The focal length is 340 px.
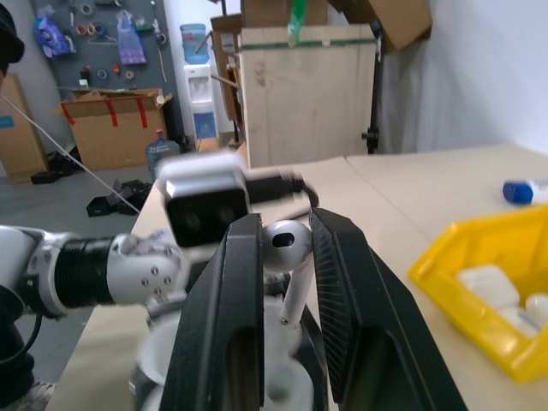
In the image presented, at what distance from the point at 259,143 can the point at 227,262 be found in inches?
40.70

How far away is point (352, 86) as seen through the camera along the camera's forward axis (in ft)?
3.441

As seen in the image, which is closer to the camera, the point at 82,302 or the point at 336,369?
the point at 336,369

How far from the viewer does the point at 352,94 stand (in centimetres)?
105.9

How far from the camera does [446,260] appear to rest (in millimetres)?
310

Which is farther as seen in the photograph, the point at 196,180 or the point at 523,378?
the point at 523,378

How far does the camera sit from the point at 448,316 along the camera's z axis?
11.25 inches

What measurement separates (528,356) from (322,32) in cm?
96.1

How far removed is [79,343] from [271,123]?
2.832ft

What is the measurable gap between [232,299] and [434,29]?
4.061 feet

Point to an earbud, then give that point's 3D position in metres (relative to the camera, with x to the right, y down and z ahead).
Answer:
(287, 241), at (0.005, 0.011, 0.099)

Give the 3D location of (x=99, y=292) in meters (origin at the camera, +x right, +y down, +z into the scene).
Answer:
(-0.131, 0.068, 0.260)

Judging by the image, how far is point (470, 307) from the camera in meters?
0.270

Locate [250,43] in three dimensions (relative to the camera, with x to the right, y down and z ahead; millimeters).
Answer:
(-56, -458, 959)

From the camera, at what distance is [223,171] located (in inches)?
6.99

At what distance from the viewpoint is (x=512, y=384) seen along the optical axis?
0.775 ft

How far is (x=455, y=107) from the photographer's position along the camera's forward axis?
3.299ft

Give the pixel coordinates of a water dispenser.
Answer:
(198, 82)

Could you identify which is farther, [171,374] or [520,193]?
[520,193]
